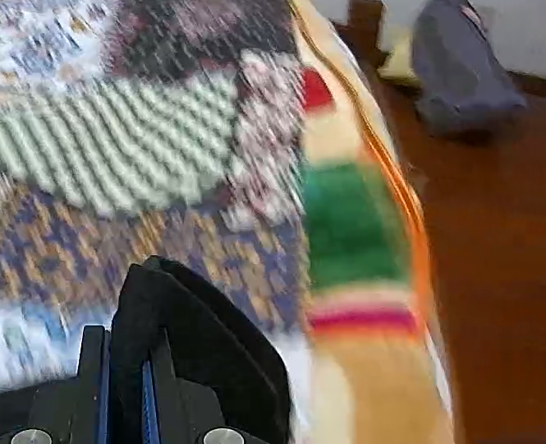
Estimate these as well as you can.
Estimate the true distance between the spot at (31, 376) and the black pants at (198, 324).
9.7 inches
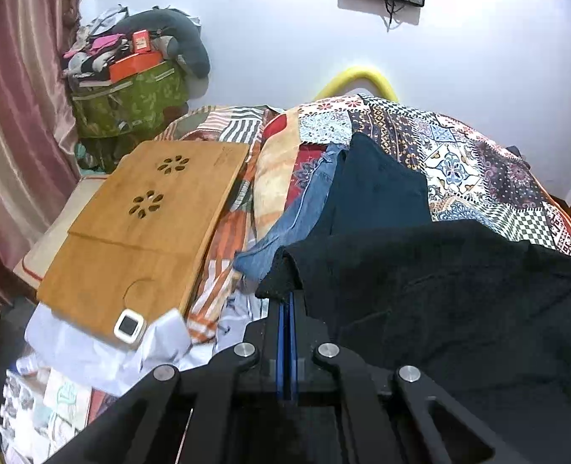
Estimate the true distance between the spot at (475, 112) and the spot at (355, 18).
35.4 inches
